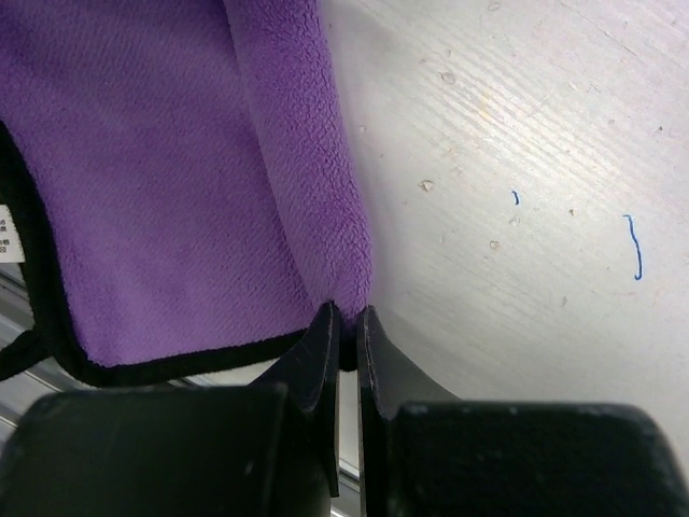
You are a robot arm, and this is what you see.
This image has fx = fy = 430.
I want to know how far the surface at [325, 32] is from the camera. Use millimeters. Approximately 141 mm
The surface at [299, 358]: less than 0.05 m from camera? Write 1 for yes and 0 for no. 0
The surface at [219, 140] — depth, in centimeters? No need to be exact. Approximately 15 cm
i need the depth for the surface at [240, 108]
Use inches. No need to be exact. Approximately 6 in
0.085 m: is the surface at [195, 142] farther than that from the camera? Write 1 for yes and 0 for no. 1
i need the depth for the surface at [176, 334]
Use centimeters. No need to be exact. Approximately 16 cm
